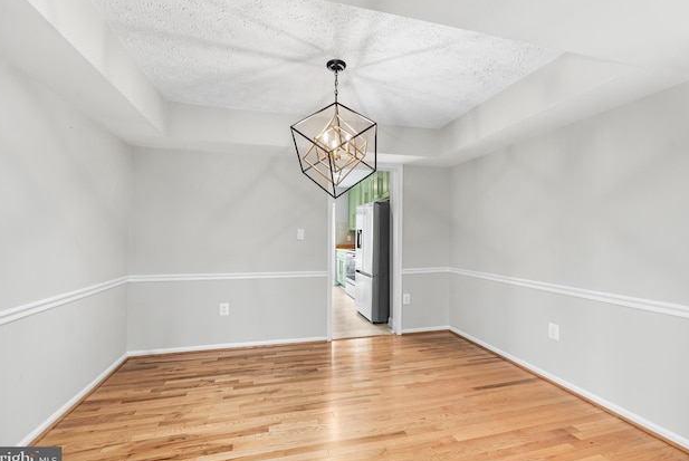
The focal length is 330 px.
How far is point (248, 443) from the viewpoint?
1.91m

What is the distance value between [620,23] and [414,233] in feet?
9.32

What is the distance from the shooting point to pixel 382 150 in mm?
3491

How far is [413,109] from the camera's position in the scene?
3107mm

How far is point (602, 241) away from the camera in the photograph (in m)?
2.40

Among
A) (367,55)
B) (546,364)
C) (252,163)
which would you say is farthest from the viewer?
(252,163)

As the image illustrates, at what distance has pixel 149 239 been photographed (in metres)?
3.34

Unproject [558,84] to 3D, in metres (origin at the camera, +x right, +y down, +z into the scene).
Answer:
(1.43, -0.97, 2.23)

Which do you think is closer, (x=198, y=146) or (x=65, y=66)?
(x=65, y=66)

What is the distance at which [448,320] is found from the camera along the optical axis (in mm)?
4220

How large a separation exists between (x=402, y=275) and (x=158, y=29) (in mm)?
3278

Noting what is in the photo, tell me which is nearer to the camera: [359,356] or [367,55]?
[367,55]

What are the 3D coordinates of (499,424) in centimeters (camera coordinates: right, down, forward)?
(100, 125, 213)

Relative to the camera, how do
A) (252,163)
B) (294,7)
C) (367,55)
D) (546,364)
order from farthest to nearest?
(252,163), (546,364), (367,55), (294,7)

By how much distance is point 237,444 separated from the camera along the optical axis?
1.90m

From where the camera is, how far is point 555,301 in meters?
2.77

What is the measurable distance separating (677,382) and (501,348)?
4.81 feet

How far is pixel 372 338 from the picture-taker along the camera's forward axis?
12.7 feet

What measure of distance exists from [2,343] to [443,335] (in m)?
3.83

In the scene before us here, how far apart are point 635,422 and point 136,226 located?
14.2 ft

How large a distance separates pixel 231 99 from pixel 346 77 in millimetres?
1094

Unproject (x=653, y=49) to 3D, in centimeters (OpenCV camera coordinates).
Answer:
(151, -88, 163)

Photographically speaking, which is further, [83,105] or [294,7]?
[83,105]
